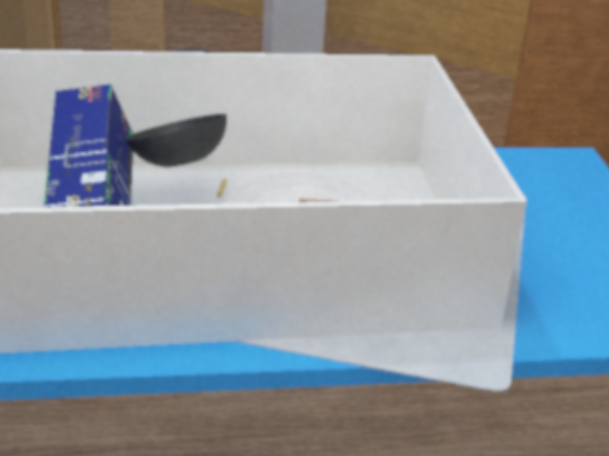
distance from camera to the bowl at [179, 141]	110.4 cm
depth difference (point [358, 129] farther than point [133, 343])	34.3 cm
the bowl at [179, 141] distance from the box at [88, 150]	10.1 cm
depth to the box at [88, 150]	107.6 cm
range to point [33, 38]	224.7 cm
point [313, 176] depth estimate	132.7 cm
